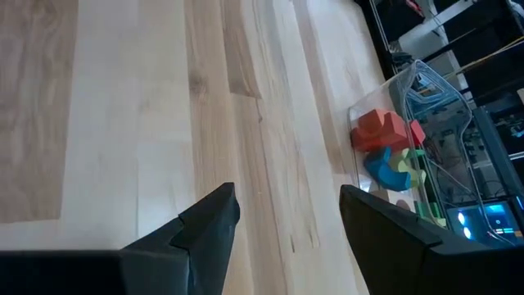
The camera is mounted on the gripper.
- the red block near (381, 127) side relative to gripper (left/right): Right.
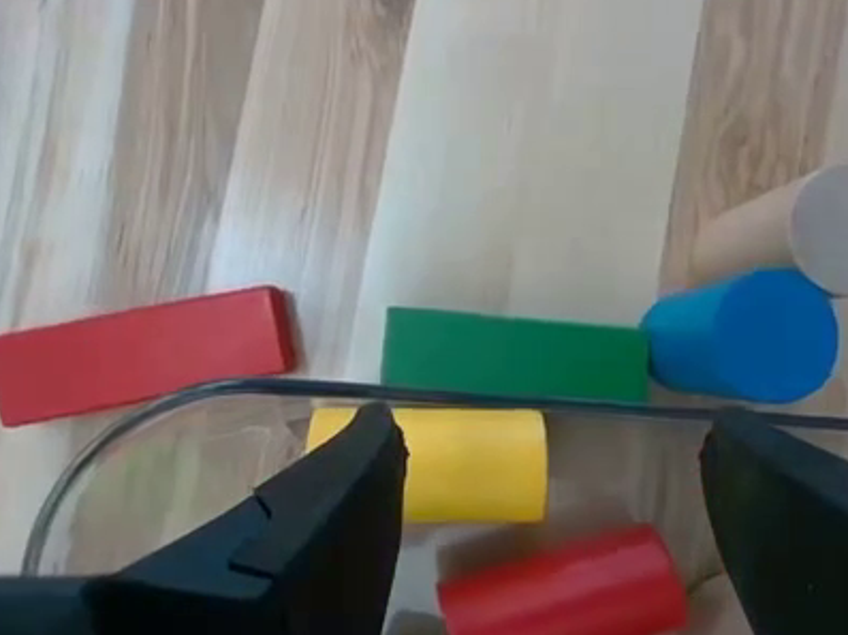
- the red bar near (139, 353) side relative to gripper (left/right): Left.
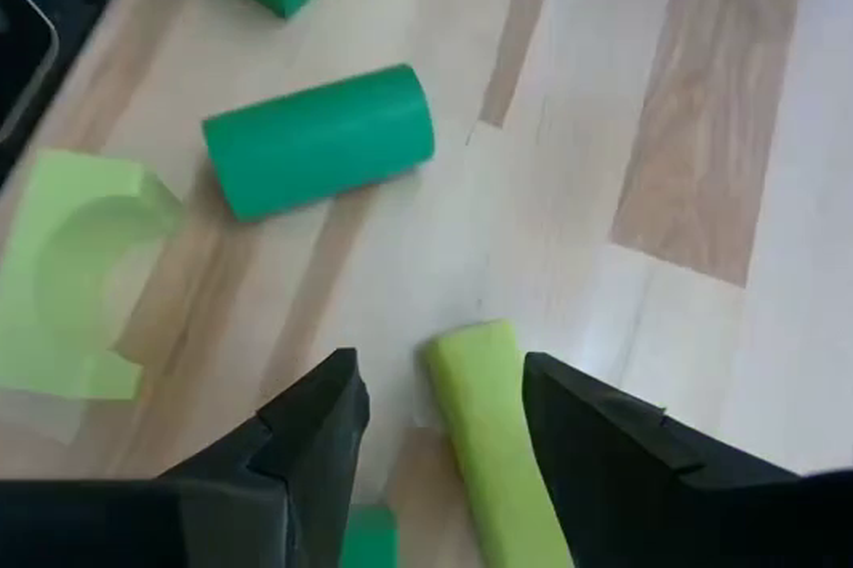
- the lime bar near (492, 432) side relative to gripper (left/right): Right.
